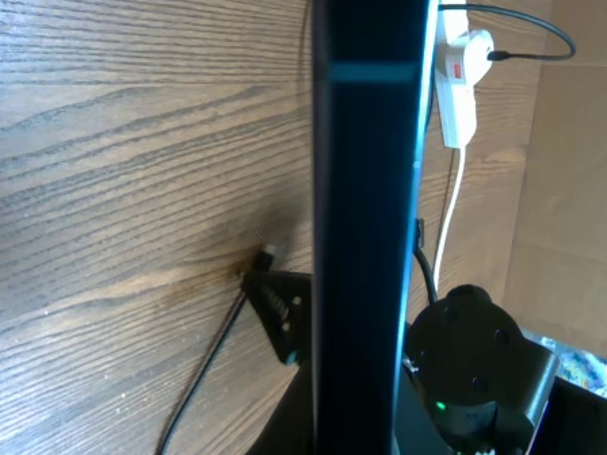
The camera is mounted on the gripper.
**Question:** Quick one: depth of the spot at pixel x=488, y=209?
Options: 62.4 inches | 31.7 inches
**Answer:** 31.7 inches

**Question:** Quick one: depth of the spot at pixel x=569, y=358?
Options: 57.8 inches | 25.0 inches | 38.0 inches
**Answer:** 38.0 inches

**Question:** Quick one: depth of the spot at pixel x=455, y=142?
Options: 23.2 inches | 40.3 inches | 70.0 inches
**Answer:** 23.2 inches

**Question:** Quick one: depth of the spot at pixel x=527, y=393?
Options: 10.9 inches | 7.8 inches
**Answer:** 7.8 inches

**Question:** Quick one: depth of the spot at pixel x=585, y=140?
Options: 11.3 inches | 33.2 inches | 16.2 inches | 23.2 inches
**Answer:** 33.2 inches

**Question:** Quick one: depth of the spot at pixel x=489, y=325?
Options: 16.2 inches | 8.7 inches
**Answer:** 8.7 inches

